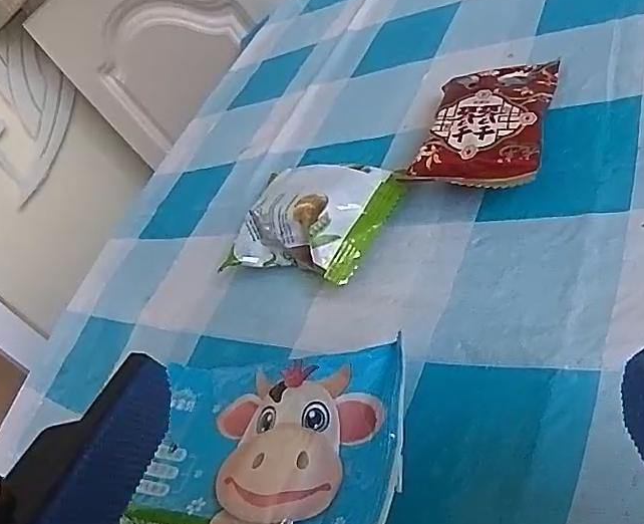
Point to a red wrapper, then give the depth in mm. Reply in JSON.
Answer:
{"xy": [484, 125], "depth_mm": 210}

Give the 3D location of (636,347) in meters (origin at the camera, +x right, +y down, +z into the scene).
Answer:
(0.081, 0.024, 0.146)

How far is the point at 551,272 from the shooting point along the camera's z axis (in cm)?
17.8

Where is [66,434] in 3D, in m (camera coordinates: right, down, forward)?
(-0.041, 0.028, 0.091)

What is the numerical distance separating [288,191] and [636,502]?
167 mm

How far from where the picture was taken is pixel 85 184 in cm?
85.1

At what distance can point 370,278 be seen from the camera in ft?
0.73

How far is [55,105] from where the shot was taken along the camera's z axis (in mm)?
805

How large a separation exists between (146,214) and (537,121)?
257 millimetres

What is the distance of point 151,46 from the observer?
2.046ft

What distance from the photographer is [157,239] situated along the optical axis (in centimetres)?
34.6

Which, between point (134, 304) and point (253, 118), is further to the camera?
point (253, 118)

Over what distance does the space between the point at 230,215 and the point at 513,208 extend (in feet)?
0.52

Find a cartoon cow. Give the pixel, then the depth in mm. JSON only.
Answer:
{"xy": [288, 462], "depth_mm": 170}

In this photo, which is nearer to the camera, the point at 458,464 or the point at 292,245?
the point at 458,464

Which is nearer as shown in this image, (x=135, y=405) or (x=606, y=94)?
(x=135, y=405)

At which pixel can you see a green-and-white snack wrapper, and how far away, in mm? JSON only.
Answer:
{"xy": [313, 231], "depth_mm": 223}

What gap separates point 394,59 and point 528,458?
0.23 meters

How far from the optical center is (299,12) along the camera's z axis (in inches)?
18.29

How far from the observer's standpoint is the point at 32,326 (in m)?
0.77
